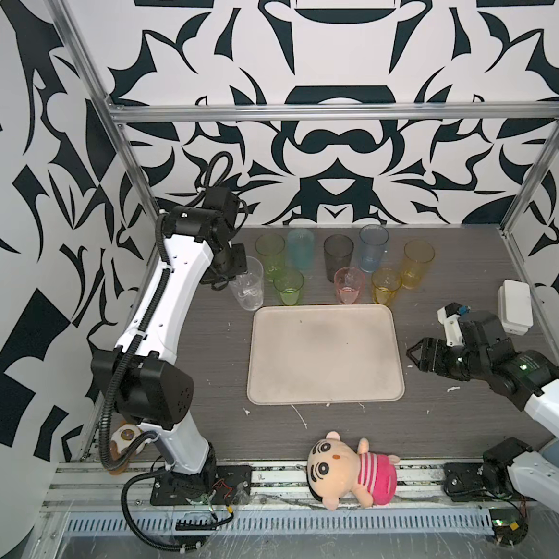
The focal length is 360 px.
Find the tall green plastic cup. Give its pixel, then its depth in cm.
(271, 248), 100.1 cm
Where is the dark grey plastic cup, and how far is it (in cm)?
(338, 249), 101.5 cm
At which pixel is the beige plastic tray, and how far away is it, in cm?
(323, 353), 94.1 cm
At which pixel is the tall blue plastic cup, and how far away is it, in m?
(372, 237), 1.043 m
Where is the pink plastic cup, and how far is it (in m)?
(349, 283), 1.063 m
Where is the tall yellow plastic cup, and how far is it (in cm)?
(418, 254), 98.9 cm
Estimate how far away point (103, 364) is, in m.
0.439
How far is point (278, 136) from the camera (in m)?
1.035
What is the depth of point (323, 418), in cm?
84.9
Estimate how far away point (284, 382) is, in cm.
89.6
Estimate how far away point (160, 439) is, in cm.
54.1
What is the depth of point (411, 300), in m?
1.062
